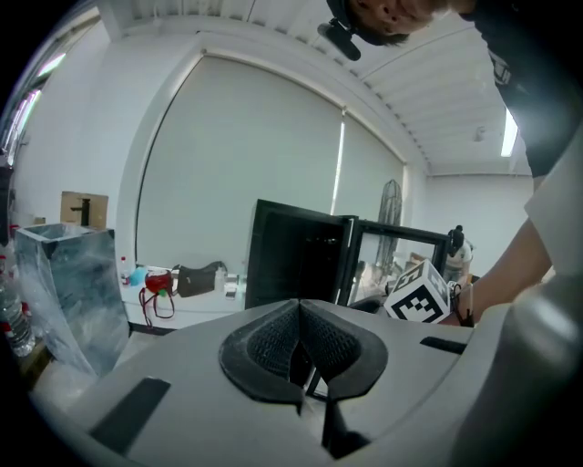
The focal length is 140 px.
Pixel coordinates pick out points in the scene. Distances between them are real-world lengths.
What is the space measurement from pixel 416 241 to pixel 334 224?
31.8 centimetres

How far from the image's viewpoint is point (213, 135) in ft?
2.869

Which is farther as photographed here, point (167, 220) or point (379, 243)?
point (167, 220)

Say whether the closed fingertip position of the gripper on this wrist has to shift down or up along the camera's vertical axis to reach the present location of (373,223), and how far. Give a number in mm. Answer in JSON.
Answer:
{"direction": "up", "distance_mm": 87}

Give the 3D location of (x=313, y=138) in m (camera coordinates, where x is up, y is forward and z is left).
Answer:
(0.970, 1.259, -0.191)

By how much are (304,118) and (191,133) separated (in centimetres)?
106.8

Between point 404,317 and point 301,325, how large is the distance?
14.3 cm

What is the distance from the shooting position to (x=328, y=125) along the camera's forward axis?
51.85 inches

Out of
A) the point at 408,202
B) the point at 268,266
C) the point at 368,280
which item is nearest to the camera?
the point at 368,280

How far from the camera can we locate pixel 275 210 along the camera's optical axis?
432 mm

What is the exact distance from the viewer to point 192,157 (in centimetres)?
83.7

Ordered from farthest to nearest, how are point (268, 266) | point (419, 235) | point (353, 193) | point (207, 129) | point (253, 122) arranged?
point (353, 193)
point (253, 122)
point (207, 129)
point (268, 266)
point (419, 235)

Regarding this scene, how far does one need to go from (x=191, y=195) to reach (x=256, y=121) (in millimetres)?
829

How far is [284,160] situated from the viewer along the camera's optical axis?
1163 millimetres

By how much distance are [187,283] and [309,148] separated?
5.098 ft

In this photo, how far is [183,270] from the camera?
2.501ft

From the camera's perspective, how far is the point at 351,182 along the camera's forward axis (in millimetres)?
1548

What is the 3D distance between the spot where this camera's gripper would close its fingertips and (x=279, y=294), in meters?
0.751

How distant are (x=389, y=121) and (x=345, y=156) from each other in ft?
3.590

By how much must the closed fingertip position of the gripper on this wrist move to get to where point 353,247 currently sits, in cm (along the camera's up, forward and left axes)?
(-0.7, 39.9, -21.9)

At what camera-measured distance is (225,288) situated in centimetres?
99.5

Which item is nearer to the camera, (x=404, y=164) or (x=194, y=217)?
(x=194, y=217)

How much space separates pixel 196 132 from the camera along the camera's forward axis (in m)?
0.809

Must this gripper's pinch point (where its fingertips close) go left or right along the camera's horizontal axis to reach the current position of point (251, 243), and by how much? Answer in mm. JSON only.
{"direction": "left", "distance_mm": 143}

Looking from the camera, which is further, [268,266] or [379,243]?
[268,266]

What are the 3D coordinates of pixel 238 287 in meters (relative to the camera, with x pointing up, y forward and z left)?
(-0.455, 1.033, 0.465)

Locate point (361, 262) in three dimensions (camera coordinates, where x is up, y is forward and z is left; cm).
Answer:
(-12.1, 51.6, -26.4)
